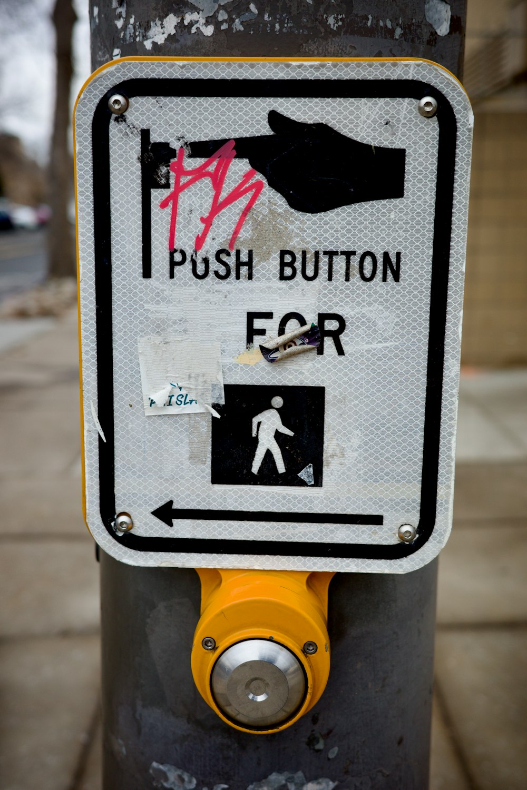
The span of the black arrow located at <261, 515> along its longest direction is 14 centimeters.
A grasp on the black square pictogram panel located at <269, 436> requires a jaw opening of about 7 centimeters.
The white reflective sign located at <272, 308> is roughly 23 centimeters across.
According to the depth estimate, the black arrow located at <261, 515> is 69 centimeters from the camera.
